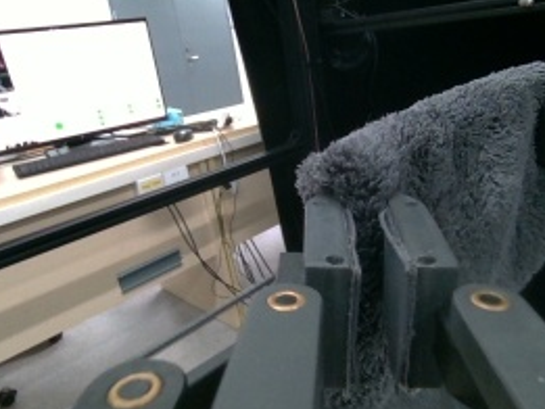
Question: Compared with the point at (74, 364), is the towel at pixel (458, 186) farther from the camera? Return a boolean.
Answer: False

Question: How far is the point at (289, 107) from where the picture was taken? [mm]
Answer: Roughly 1371mm

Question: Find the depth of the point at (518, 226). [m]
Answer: Roughly 0.167m

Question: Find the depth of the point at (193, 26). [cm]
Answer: Roughly 458.4cm

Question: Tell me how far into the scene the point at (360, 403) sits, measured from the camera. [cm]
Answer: Roughly 9.4cm

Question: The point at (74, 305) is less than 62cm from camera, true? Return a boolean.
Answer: False

